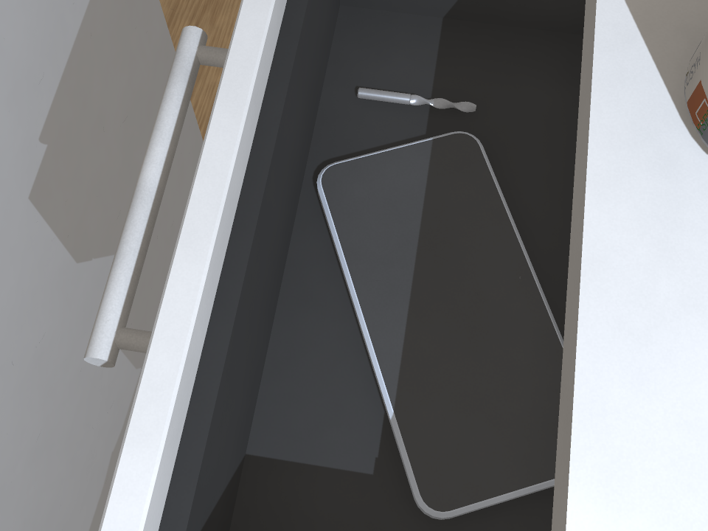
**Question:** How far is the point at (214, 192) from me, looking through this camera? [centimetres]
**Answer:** 27.3cm, roughly.

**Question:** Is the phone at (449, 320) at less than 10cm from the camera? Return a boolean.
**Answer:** False

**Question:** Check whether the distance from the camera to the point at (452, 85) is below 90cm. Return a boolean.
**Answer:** True

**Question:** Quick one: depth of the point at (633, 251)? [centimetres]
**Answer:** Maybe 24.2cm.

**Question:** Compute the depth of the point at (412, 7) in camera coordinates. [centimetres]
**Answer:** About 41.6cm from the camera.

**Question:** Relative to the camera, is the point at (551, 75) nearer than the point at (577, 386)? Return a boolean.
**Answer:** False

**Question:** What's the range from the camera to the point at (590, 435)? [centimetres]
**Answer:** Approximately 22.1cm.

